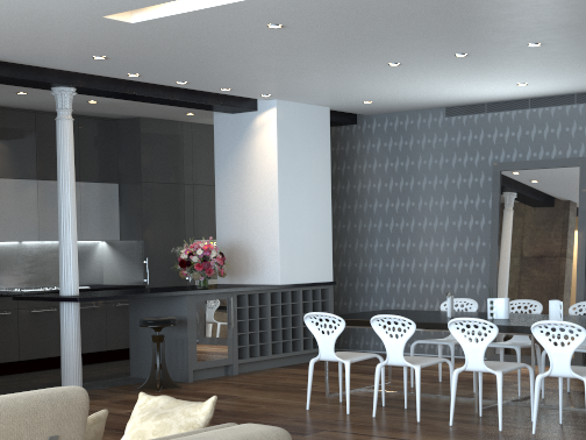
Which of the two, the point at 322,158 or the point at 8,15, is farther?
the point at 322,158

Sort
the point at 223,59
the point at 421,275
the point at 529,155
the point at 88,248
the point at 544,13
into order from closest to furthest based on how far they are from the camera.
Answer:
the point at 544,13, the point at 223,59, the point at 529,155, the point at 421,275, the point at 88,248

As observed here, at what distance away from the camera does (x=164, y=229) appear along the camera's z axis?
13355 mm

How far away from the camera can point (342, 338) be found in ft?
43.7

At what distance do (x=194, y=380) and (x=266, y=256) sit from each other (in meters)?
1.73

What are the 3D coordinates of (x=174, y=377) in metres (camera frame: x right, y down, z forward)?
(-1.21, 1.62, 10.72)

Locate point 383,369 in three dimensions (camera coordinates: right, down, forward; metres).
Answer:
(0.76, 1.27, 8.66)

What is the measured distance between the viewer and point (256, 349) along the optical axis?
11.4 metres

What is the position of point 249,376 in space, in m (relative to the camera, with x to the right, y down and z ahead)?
(-0.46, 1.65, 10.93)

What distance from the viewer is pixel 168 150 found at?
13442mm

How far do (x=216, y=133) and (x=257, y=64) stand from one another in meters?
2.93

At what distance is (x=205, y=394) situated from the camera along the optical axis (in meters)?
9.74

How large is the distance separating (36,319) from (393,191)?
4.46m

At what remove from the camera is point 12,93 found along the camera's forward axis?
11176 mm

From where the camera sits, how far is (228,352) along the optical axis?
11.0m

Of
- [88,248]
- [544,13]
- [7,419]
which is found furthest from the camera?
[88,248]

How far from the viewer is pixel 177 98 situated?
35.8 ft

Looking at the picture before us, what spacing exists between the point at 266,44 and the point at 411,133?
4.49 m

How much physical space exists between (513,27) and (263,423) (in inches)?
141

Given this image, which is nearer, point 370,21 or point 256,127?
point 370,21

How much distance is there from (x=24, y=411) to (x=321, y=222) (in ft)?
29.5

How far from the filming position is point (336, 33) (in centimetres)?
798

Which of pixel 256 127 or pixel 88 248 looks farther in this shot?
pixel 88 248
